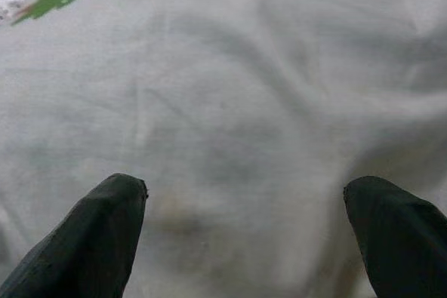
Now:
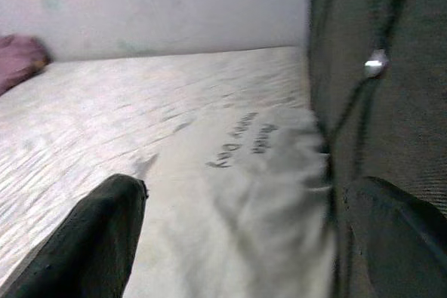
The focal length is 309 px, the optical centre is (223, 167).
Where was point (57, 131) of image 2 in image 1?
out of view
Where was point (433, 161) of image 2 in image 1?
out of view
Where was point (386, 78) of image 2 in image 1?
out of view
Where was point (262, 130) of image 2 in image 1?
out of view
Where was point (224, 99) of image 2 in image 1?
out of view
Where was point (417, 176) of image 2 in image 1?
out of view
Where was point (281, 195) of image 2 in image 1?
out of view
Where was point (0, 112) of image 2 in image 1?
out of view
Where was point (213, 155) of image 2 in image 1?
out of view
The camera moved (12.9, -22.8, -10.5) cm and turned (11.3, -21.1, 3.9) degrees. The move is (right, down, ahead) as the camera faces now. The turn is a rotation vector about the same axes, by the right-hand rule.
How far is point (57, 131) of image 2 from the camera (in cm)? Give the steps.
Same point in image 1: out of view, so can't triangulate
Depth by eye ~ 92.8 cm
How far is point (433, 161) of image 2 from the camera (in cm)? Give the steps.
Same point in image 1: out of view, so can't triangulate
Depth by eye ~ 12.9 cm
